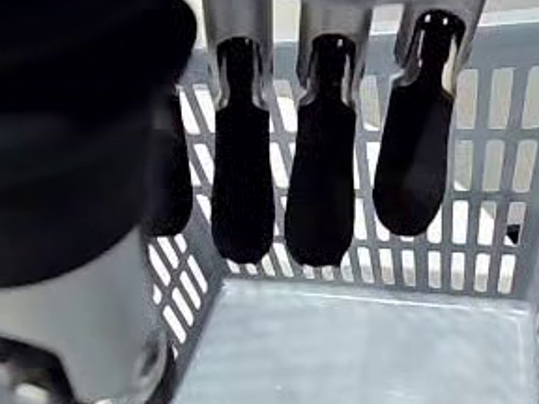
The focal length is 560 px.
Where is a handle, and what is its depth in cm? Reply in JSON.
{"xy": [319, 227], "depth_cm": 12.4}
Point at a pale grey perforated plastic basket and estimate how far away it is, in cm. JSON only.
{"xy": [517, 391], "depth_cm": 31.6}
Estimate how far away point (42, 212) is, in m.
0.066
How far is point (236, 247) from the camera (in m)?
0.127
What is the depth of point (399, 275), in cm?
37.1
